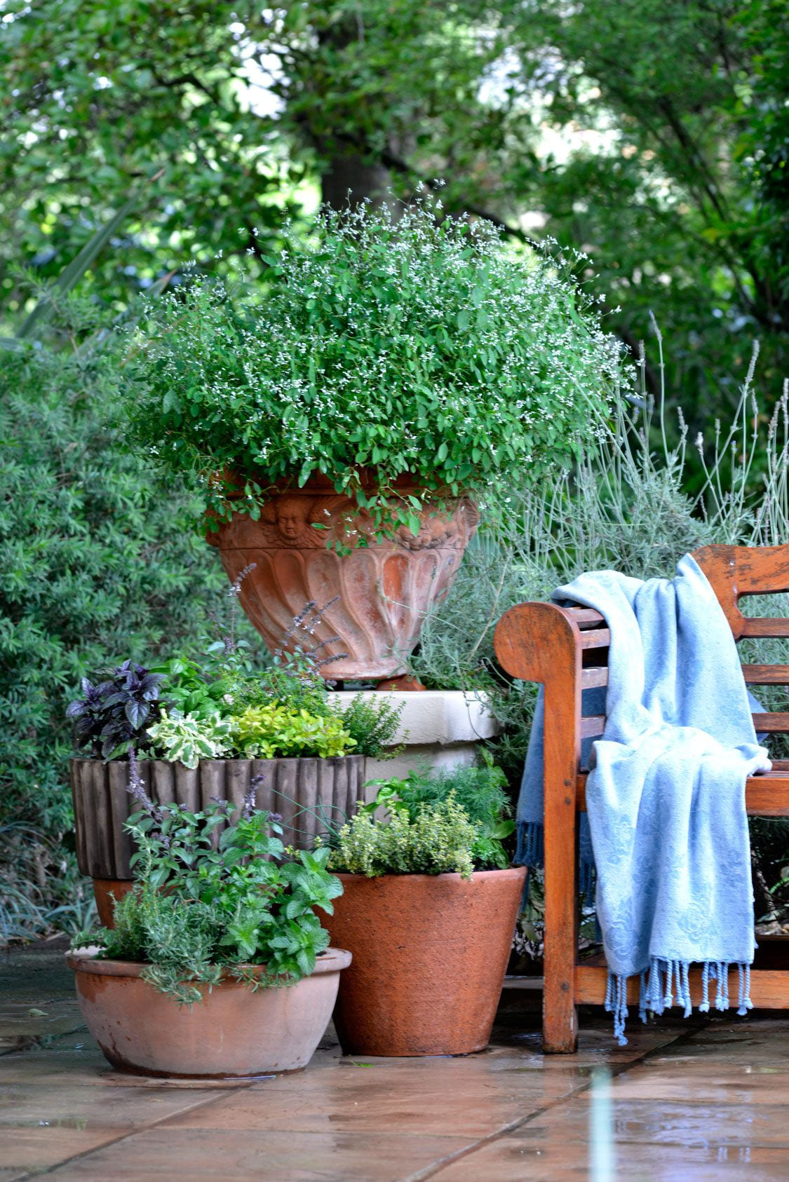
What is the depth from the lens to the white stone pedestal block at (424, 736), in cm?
664.6
